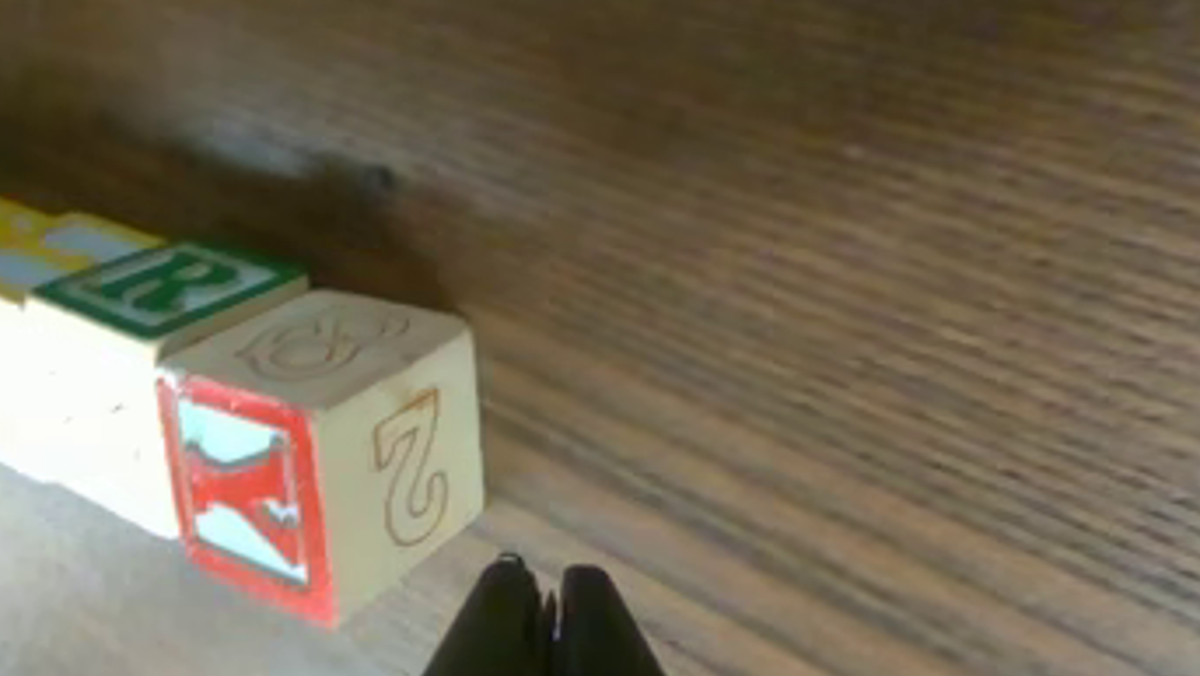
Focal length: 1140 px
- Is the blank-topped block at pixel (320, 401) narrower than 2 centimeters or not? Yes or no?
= No
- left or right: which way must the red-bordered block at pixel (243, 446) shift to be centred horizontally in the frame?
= right
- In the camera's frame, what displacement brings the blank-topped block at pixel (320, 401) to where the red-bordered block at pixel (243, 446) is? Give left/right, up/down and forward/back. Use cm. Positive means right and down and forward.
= (-1.1, 0.7, 0.6)
